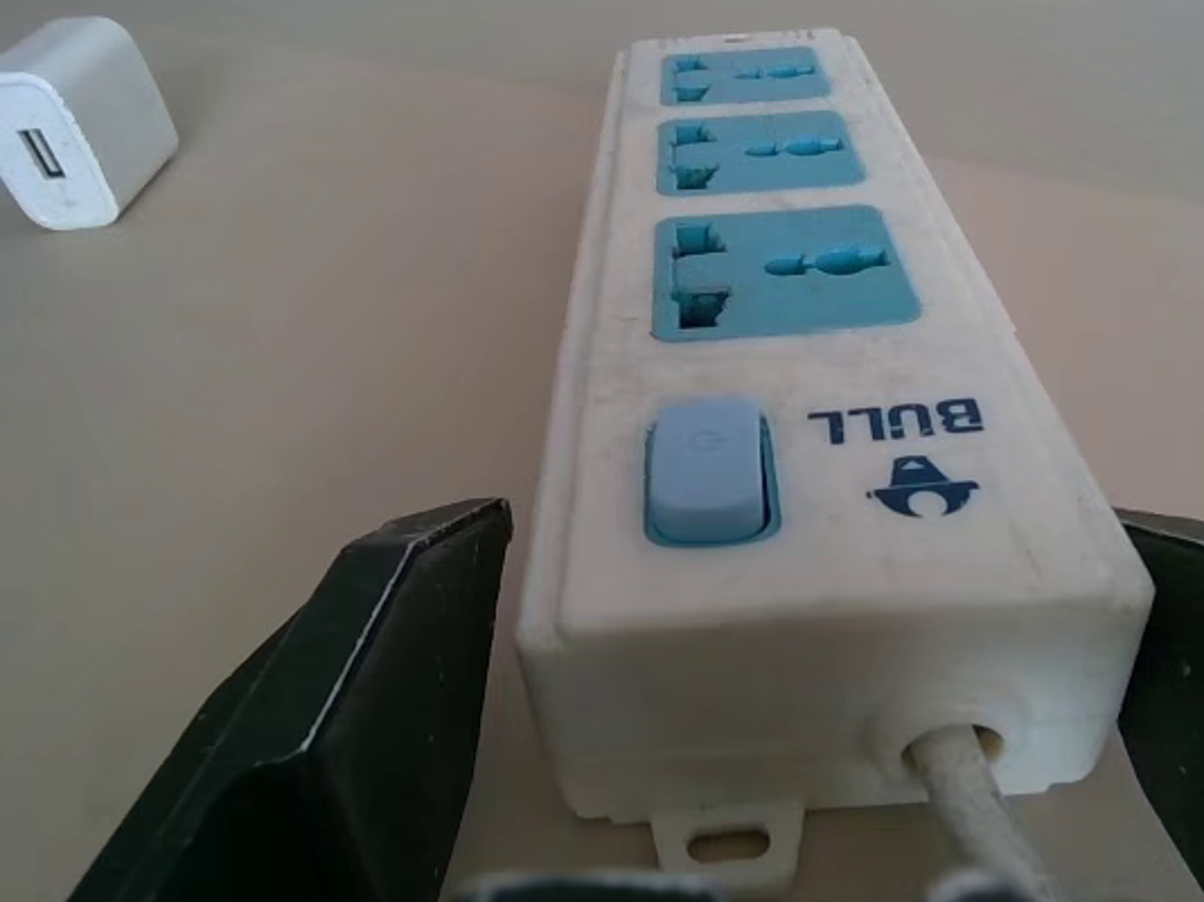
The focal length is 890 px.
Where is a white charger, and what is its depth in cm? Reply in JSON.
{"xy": [80, 120], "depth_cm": 20.0}
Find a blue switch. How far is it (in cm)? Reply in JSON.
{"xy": [702, 474], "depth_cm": 8.1}
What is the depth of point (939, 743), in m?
0.079
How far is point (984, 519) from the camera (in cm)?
7.9
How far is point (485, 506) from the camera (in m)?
0.094
